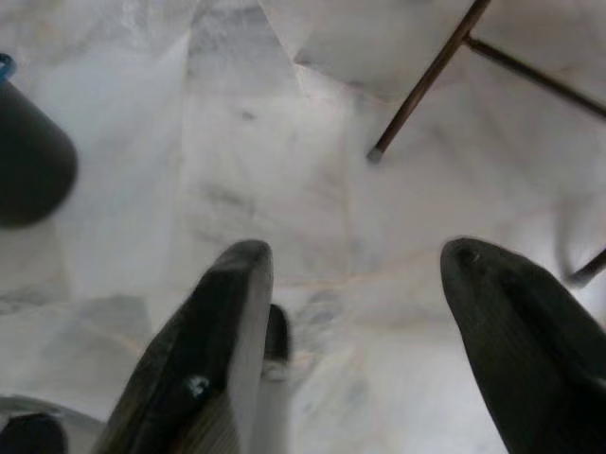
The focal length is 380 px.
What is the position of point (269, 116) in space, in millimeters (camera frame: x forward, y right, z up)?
(758, -65, 207)

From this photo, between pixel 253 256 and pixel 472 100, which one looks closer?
pixel 253 256

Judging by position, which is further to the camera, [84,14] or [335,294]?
[84,14]

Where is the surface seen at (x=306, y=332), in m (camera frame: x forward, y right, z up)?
(0.678, 0.007, -0.197)

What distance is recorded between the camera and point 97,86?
0.80 metres

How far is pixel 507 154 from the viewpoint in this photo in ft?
2.69

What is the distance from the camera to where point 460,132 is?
2.664 feet

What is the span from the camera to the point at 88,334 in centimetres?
69.5

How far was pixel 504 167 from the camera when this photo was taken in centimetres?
81.5

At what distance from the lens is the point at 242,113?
2.490ft

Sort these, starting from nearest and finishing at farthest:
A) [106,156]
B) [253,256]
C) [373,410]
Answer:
[253,256] < [373,410] < [106,156]

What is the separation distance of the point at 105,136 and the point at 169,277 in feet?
1.09

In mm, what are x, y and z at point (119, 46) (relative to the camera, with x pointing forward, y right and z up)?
(807, -384, 369)

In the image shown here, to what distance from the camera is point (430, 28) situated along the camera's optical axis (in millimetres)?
827

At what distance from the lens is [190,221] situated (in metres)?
0.72

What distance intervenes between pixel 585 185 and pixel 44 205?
1.12 metres

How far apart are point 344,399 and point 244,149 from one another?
1.610ft

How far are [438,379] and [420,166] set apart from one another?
404mm

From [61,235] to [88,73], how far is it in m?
0.34

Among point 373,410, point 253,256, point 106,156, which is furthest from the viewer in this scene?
point 106,156

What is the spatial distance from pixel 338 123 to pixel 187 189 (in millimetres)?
324

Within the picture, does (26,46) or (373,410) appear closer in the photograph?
(373,410)

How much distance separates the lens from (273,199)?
722 mm
